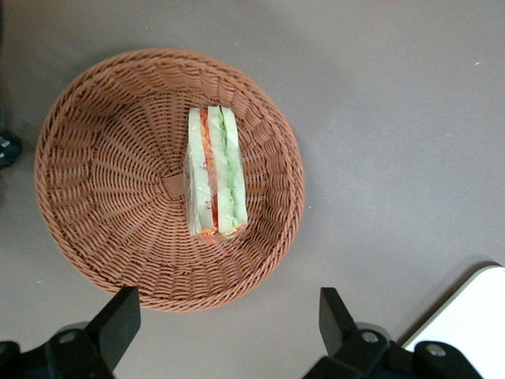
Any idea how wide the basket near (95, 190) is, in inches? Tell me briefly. The basket near (95, 190) is approximately 11.5 in in width.
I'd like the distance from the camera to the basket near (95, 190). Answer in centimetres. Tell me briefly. From where the picture was taken, the basket near (95, 190) is about 37.6 cm away.
